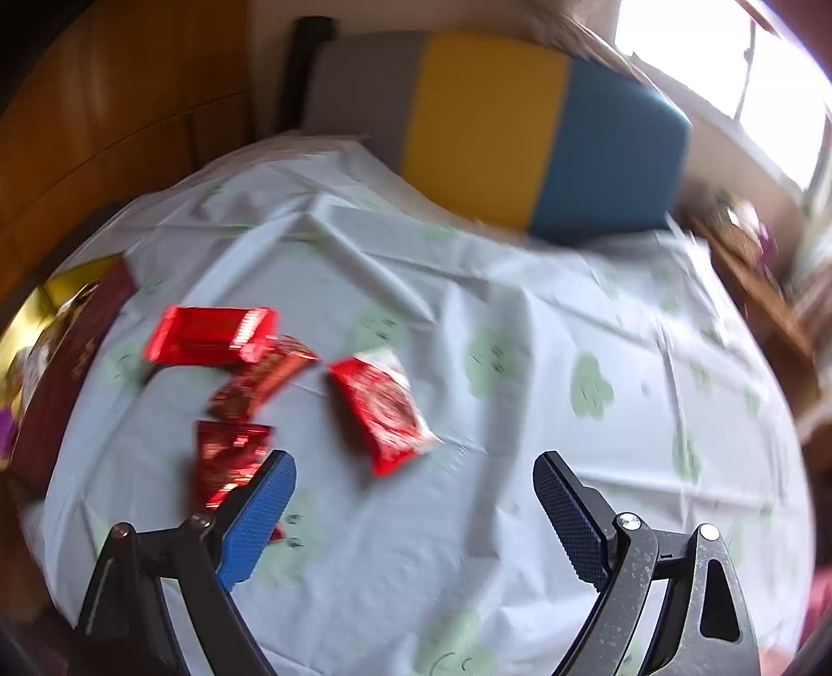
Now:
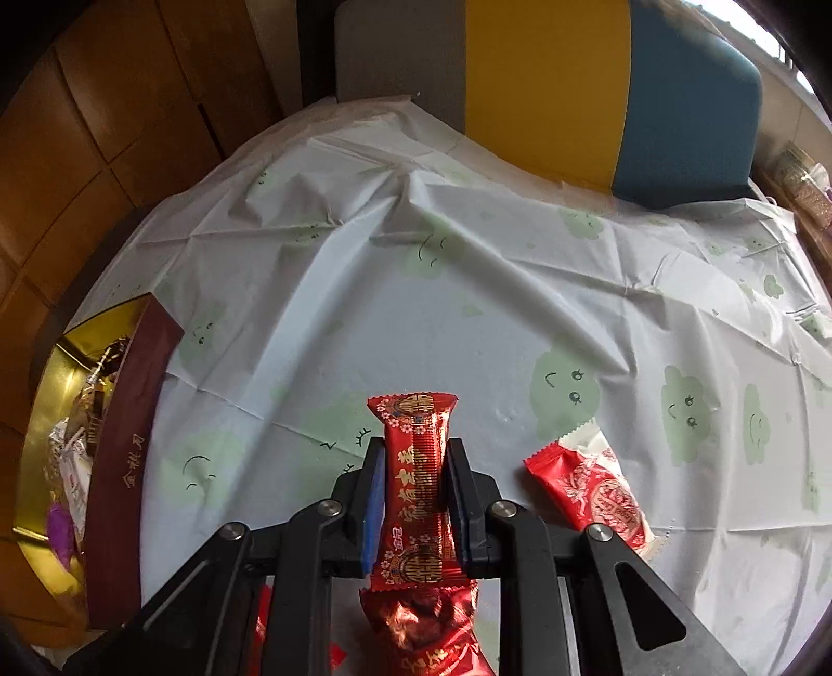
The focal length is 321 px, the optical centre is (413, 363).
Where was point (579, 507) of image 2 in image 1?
[361, 395]
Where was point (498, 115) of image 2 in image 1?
[431, 160]
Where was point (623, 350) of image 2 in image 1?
[434, 310]
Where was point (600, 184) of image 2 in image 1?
[517, 225]
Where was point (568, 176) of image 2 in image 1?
[486, 217]
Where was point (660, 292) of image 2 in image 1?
[488, 278]
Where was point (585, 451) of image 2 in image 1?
[374, 363]
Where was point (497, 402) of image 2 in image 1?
[323, 332]
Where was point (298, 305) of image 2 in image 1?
[217, 271]
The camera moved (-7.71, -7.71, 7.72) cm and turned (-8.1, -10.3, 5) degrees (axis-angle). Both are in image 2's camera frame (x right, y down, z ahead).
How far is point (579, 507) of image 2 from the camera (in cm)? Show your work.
In image 1: (361, 395)
Lens distortion: too large to triangulate
Depth by eye ≈ 12.9 cm
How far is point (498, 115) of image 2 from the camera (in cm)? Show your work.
In image 1: (431, 160)
Lens distortion: too large to triangulate
Depth by eye ≈ 55.6 cm
